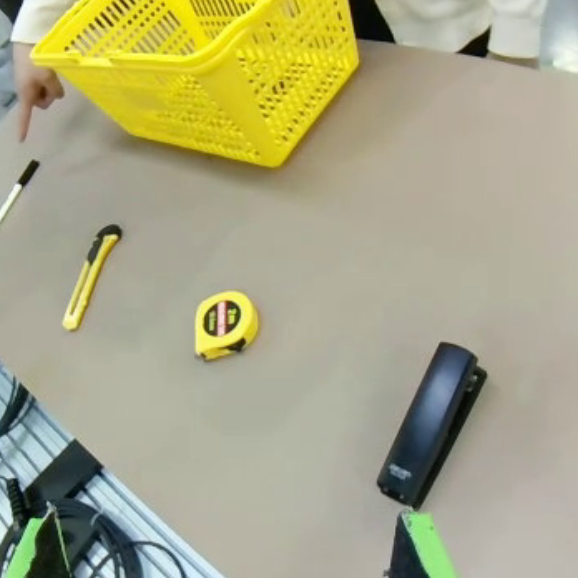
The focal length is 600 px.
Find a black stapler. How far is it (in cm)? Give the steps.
Pixel: (431, 421)
Edge pixels: (396, 500), (467, 350)
Apparent size = sqrt((467 - 396)**2 + (500 - 350)**2) = 166 px
Physical size ~ 11.5 cm
Distance from the camera = focal length * physical size / apparent size = 600 * 11.5 / 166 = 41.6 cm
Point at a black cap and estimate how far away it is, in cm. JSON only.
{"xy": [30, 171], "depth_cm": 89.9}
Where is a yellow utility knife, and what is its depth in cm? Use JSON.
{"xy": [88, 279], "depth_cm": 68.8}
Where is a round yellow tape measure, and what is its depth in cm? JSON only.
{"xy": [225, 323], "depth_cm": 54.6}
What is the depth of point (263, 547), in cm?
44.9
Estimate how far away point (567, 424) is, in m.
0.383
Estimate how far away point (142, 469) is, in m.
0.537
